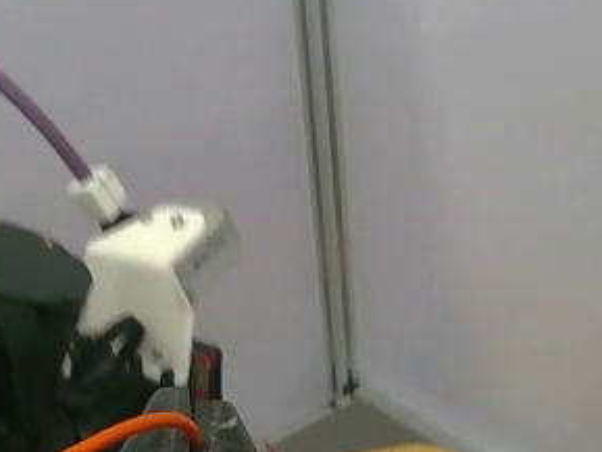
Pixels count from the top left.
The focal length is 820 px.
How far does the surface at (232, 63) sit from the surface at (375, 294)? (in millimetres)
304 mm

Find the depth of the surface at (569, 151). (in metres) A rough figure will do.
0.68 m

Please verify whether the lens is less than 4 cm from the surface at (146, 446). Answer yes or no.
No

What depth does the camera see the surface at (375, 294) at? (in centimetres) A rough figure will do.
94 cm

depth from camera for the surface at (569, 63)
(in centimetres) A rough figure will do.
66 cm

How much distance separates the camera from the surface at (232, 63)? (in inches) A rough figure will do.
32 in

